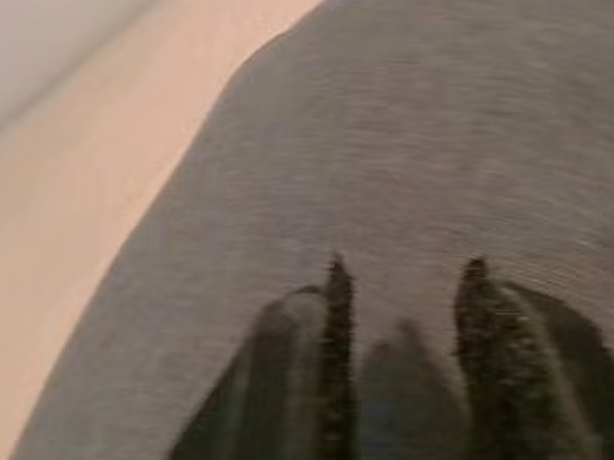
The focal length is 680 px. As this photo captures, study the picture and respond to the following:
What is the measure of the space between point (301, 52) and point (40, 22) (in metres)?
0.801

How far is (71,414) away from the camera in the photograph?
196 mm

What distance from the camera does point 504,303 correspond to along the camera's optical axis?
9.1 cm

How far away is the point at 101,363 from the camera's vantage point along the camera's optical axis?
0.197 metres

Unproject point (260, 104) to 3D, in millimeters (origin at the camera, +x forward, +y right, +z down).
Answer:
(217, -14, -39)

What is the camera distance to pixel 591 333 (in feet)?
0.271

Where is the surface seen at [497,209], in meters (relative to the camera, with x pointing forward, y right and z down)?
(0.149, 0.042, -0.004)

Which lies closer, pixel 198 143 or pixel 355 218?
pixel 355 218

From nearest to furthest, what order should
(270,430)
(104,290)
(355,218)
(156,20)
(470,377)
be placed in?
(270,430) → (470,377) → (355,218) → (104,290) → (156,20)

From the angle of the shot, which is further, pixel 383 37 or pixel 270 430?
pixel 383 37

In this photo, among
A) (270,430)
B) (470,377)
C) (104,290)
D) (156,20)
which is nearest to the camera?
(270,430)

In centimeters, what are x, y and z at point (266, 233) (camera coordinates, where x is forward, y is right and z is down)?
(17.5, -1.0, 0.1)

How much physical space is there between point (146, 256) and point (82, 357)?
0.036 metres

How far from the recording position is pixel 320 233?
0.536 feet

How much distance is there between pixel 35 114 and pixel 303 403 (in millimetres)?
968

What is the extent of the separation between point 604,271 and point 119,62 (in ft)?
2.632

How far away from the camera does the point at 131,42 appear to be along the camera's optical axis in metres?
0.876

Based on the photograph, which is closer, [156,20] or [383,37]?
[383,37]

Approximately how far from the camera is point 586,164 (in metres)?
0.153

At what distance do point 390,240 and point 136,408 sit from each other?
0.077 metres

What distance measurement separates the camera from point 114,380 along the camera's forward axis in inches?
7.35

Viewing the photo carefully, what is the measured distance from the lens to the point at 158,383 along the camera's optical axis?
0.171 meters

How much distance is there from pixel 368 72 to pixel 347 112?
1.6 cm
